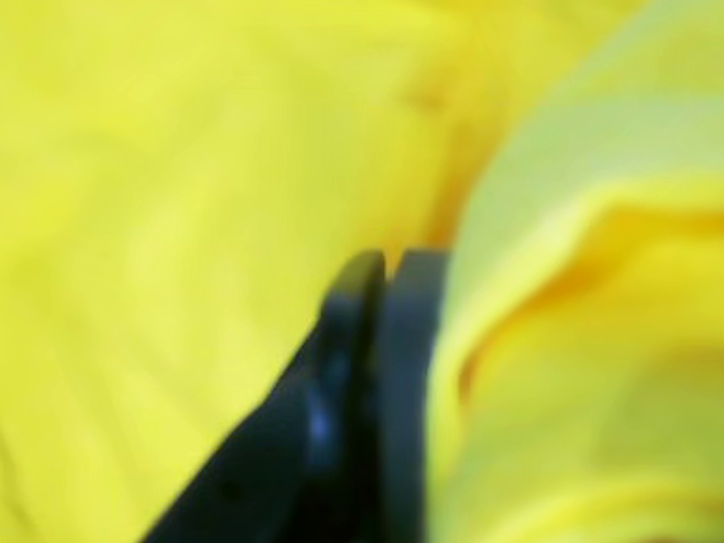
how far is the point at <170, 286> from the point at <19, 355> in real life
Approx. 2.1in
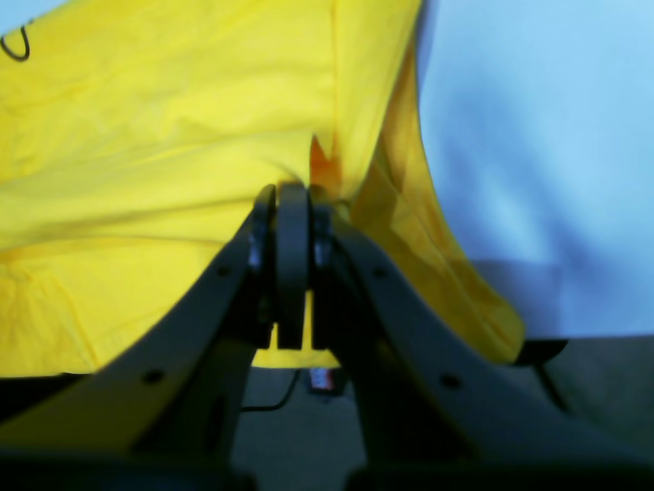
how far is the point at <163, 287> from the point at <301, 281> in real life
Approx. 5.2in
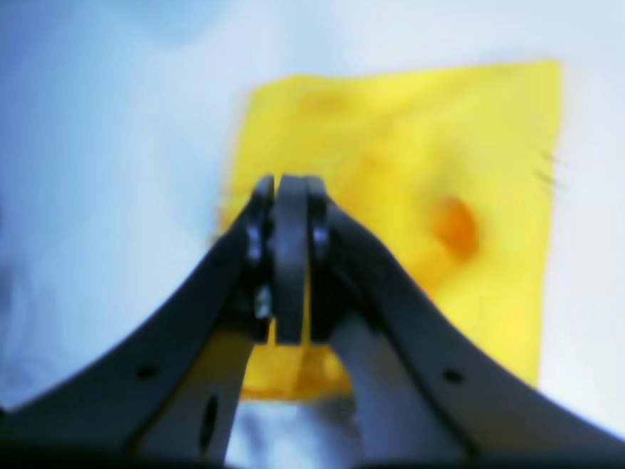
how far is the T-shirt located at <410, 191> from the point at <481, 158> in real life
Approx. 1.8in
